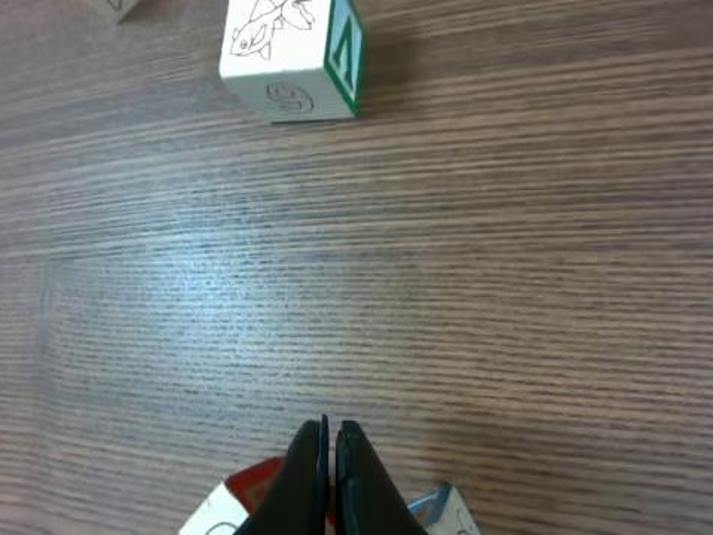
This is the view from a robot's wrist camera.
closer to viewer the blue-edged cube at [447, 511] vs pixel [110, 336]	the blue-edged cube at [447, 511]
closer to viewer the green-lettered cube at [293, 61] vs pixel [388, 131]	the green-lettered cube at [293, 61]
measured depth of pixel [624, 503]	11.2 cm
